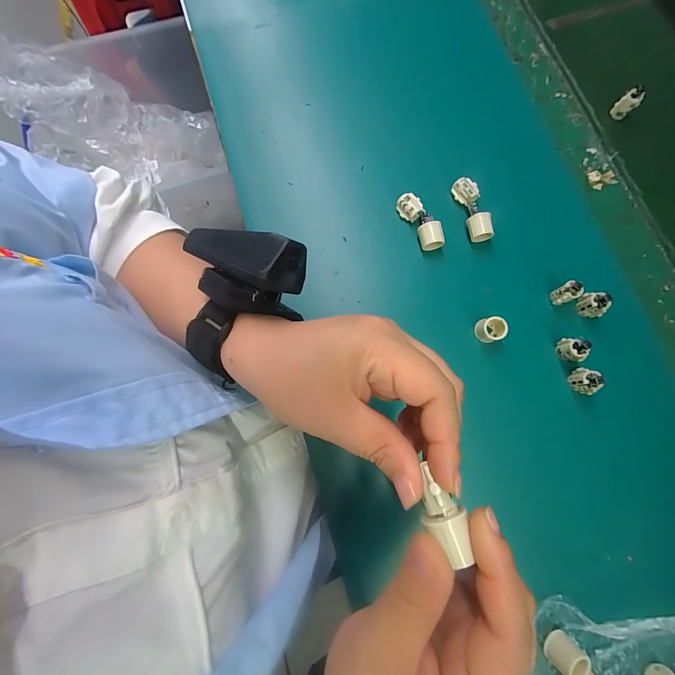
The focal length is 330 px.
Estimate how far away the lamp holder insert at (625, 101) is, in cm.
31.9
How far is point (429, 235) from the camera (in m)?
0.280
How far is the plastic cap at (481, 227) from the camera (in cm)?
29.2
